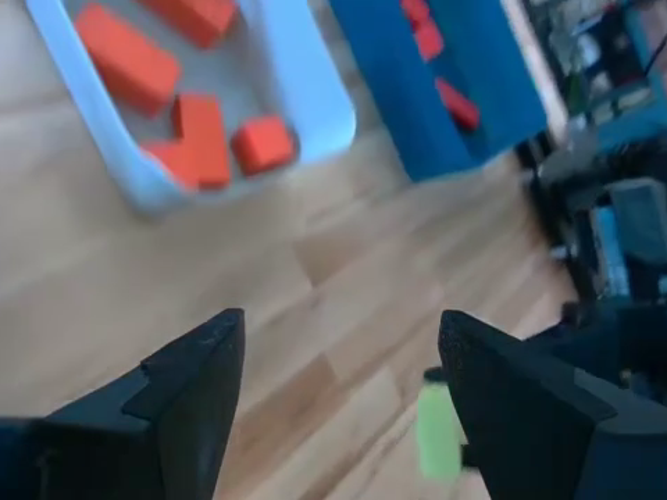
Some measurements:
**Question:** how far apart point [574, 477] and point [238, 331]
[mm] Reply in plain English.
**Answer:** Just about 64 millimeters.

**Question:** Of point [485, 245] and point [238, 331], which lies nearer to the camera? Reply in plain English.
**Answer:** Point [238, 331] is the nearer one.

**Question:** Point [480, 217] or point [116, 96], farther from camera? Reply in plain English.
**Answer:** Probably point [480, 217].

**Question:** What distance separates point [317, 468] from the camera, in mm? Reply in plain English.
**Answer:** Roughly 313 millimeters.

